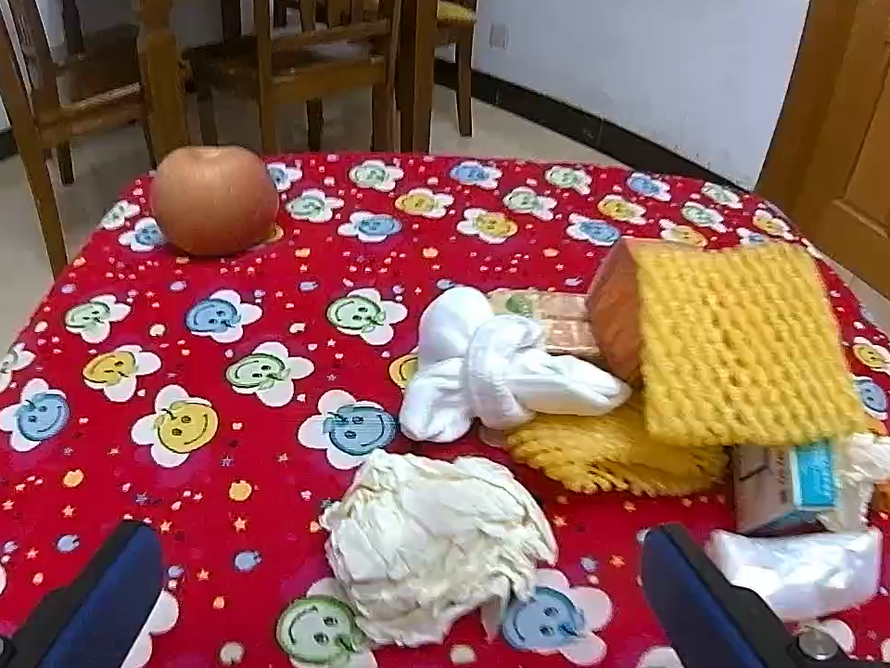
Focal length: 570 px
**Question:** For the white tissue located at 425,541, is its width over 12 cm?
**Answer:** no

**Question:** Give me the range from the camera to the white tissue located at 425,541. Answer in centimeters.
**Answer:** 15.5 cm

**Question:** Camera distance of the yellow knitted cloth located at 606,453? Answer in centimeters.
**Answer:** 18.4 cm

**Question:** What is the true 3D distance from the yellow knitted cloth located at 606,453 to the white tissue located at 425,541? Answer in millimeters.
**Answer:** 71 mm

